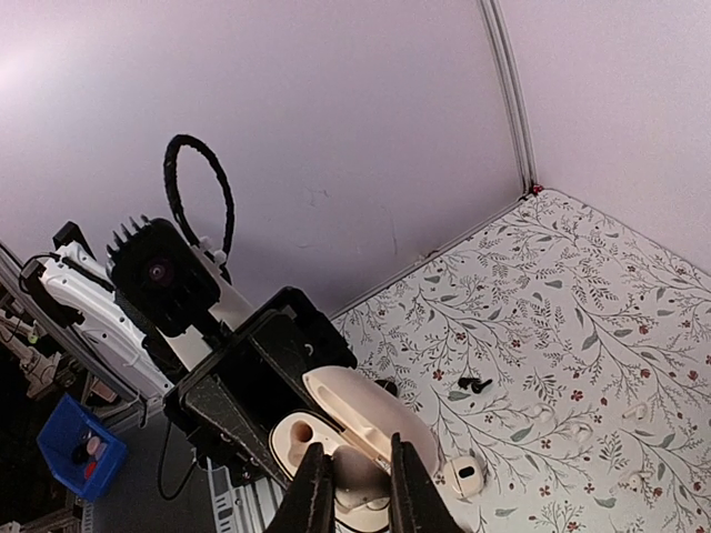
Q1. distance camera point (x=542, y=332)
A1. around 52.0 cm

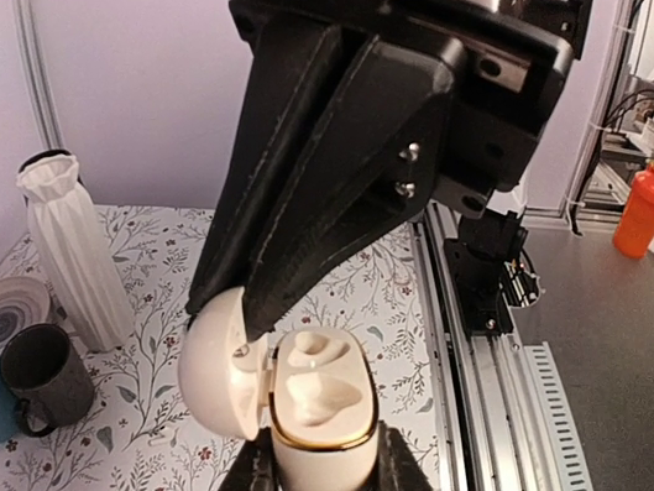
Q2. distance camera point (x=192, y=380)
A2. around 7.6 cm

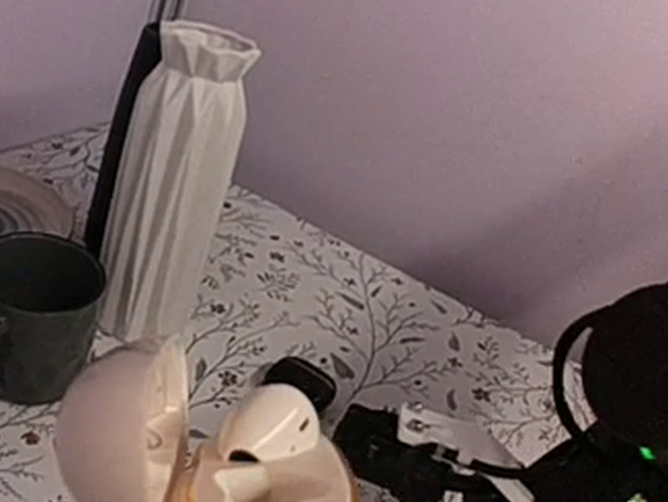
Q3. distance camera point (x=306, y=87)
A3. around 81.9 cm

